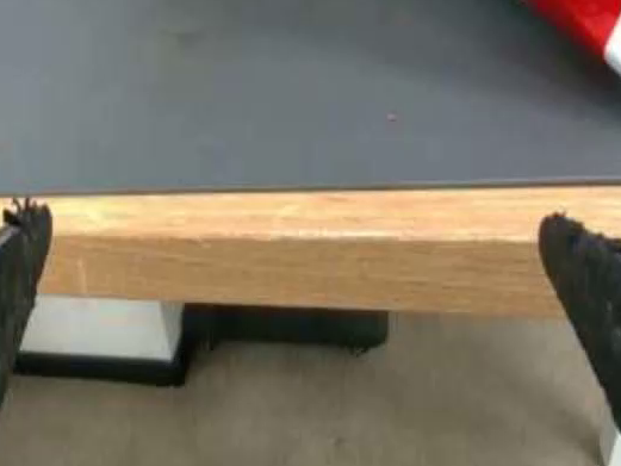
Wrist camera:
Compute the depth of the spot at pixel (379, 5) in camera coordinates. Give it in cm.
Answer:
33.5 centimeters.
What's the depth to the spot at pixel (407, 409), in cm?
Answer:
115.5 centimeters.
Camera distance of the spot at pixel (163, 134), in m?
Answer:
0.263 meters.
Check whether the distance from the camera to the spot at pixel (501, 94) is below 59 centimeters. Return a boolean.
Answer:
True
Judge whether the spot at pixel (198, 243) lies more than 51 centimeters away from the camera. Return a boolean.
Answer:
False
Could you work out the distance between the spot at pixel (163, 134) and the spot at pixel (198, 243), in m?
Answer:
0.065 meters.
